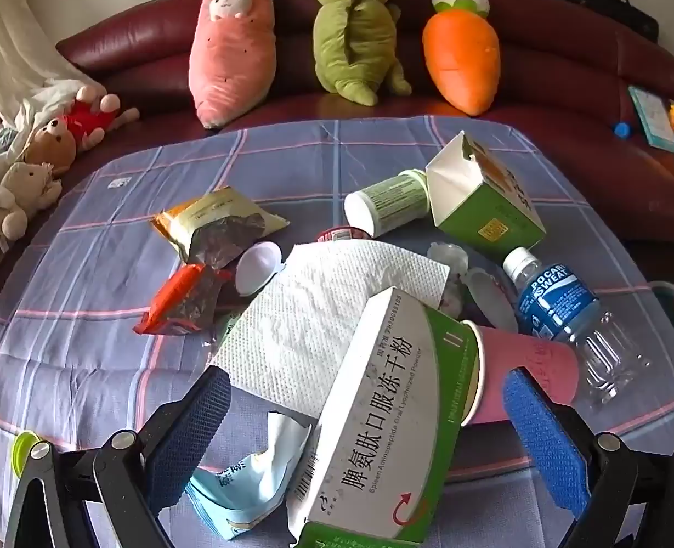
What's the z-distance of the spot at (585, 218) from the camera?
36.7 cm

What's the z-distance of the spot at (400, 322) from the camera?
19.3 cm

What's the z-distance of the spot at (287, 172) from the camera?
45.6 cm

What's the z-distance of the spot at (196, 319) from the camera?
25.3 cm

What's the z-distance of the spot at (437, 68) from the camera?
80.2 cm

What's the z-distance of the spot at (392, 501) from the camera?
15.1 cm

